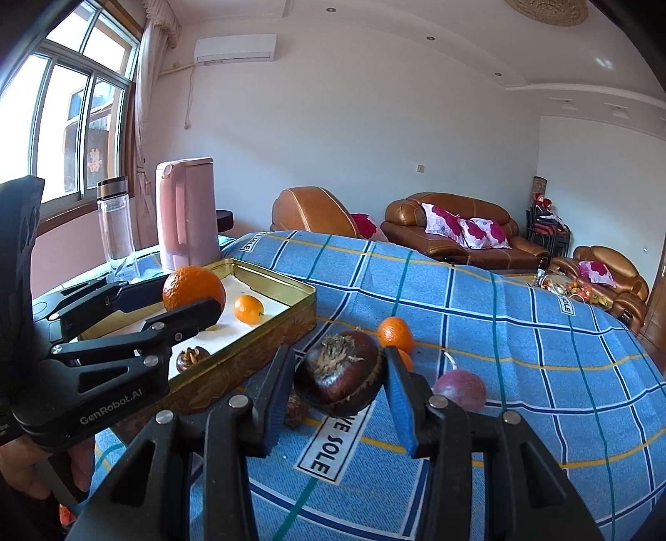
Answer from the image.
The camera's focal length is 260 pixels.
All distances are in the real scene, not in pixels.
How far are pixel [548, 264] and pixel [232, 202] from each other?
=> 389cm
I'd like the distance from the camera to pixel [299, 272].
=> 45cm
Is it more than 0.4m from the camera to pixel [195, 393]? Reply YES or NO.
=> NO
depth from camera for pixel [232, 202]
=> 229cm
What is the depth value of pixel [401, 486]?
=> 14cm
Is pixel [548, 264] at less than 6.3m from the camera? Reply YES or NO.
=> YES
